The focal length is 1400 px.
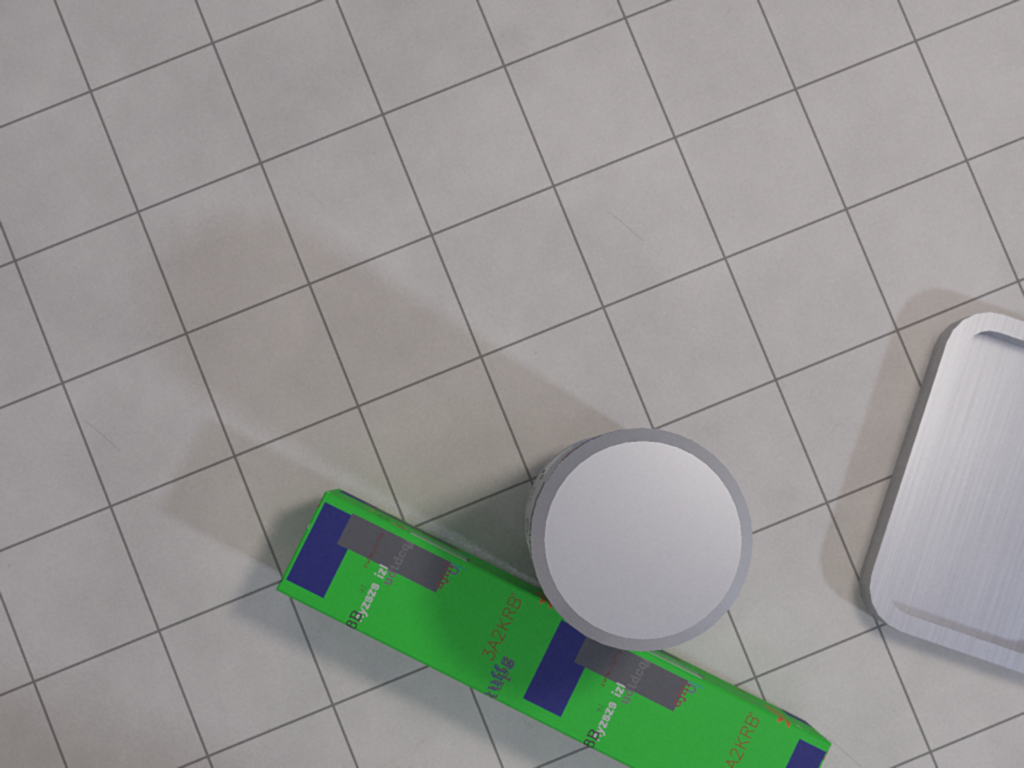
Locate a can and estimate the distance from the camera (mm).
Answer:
(639, 538), 411 mm

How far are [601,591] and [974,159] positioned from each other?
0.250 m

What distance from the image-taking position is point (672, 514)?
411 mm

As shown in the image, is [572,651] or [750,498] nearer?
[572,651]

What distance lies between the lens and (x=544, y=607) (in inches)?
19.18

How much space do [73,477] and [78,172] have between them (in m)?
0.117

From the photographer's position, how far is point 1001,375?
533 millimetres

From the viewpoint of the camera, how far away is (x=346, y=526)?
0.488m

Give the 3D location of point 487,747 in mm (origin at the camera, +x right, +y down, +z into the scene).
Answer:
(-9, 137, 528)

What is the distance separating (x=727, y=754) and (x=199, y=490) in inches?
8.59

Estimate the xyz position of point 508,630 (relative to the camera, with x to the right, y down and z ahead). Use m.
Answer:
(-0.001, 0.086, 0.487)

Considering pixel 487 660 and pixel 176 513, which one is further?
pixel 176 513

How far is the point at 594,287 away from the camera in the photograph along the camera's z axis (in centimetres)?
53.7

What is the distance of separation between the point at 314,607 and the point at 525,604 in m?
0.074

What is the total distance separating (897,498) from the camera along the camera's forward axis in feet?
1.698

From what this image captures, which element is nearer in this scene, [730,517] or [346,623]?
[730,517]

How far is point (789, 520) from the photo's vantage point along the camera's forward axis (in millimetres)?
533

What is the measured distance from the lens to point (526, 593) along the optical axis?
48.7 cm
